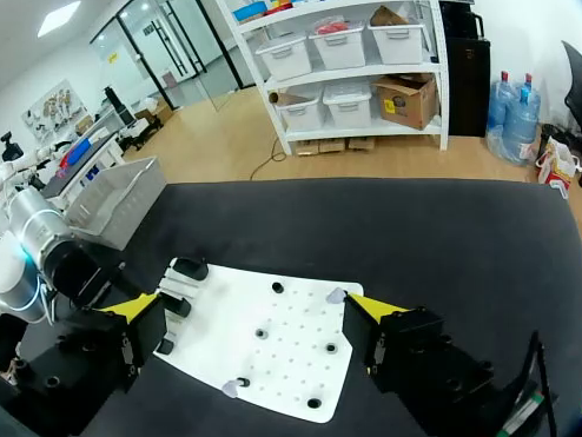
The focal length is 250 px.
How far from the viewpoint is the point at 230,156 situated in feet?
6.880

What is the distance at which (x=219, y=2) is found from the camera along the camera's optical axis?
1009 millimetres

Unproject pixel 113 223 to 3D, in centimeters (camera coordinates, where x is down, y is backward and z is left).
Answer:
(1.3, -42.1, 36.3)

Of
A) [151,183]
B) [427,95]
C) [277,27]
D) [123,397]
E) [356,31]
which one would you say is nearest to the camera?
[123,397]

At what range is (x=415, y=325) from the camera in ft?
0.223

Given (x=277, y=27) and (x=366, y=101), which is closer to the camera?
(x=366, y=101)

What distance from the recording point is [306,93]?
1.540m

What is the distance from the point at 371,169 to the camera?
1493 mm

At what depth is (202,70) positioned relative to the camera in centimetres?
302.0

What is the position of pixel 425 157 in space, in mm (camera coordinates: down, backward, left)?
(-383, -1412, -883)

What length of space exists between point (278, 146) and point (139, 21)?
3462 millimetres

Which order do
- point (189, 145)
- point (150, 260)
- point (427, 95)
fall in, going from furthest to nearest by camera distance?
point (189, 145), point (427, 95), point (150, 260)

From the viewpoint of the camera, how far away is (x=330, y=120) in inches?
64.11

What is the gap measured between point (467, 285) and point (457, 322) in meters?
0.045

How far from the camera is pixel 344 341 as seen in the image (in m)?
0.232

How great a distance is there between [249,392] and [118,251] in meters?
0.429

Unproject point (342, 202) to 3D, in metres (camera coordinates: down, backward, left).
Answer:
(-0.024, -0.363, -0.076)

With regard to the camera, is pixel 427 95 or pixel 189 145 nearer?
pixel 427 95

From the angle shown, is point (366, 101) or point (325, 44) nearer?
point (325, 44)

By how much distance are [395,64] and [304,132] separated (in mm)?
807

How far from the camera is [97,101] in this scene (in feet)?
10.496

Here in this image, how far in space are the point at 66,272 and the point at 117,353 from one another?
273mm

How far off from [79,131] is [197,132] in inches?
101.60
